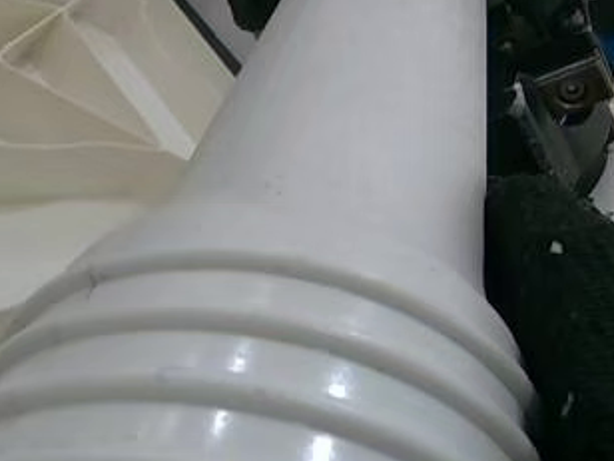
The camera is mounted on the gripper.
Relative to the camera, pixel x=156, y=256 sits at a depth of 8 centimeters.
The 3D distance between pixel x=250, y=324 and pixel x=333, y=120 comes to 3 centimeters.
The image puts pixel x=250, y=324 at a depth of 7 centimeters.
The 3D distance between pixel x=36, y=196 and pixel x=156, y=256 comes to 28 centimeters.
The distance separating pixel x=477, y=52 and pixel x=30, y=338 is roughly 8 centimeters.
From the lens, pixel x=333, y=120 is about 9 centimeters away.
